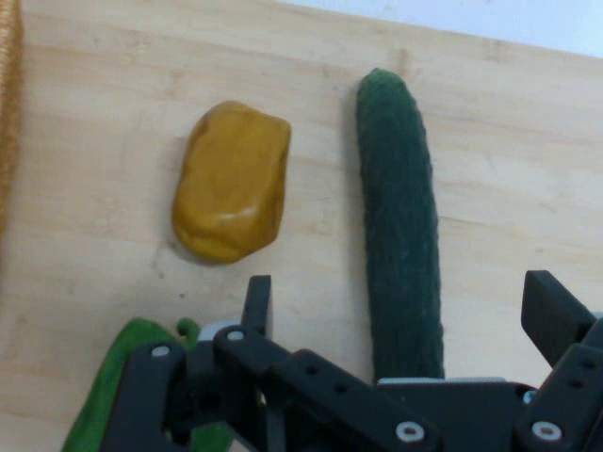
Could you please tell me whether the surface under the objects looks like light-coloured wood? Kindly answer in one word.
Yes
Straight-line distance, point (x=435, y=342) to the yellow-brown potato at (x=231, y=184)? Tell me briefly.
The distance of point (x=435, y=342) from the yellow-brown potato at (x=231, y=184) is about 12.8 cm.
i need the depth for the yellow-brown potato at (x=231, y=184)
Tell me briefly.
Relative to the camera, the yellow-brown potato at (x=231, y=184) sits at a depth of 28.4 cm.
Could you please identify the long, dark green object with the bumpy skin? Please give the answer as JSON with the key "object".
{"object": "cucumber"}
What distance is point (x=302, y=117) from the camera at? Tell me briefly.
The range from the camera to point (x=302, y=117) is 36.3 cm.
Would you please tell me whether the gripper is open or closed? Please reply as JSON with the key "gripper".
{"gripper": "open"}
